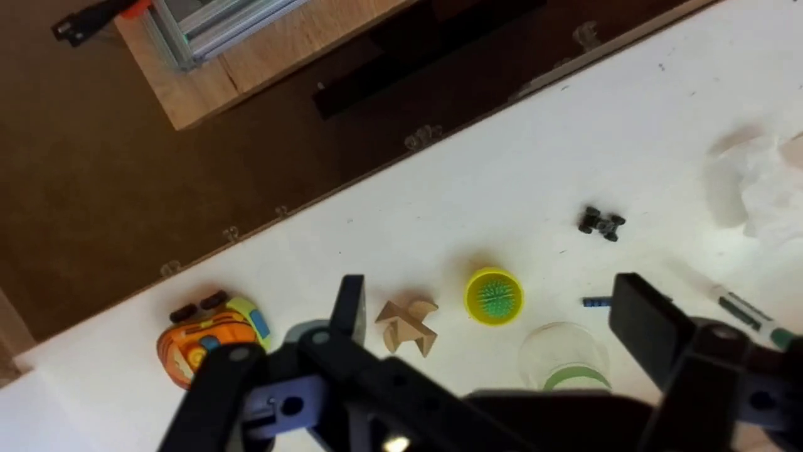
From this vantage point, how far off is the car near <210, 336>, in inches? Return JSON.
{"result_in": 18.4}
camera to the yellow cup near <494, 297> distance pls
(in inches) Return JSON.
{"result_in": 17.7}
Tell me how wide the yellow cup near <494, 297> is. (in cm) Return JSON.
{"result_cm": 5.7}
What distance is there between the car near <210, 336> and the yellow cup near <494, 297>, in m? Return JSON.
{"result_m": 0.288}
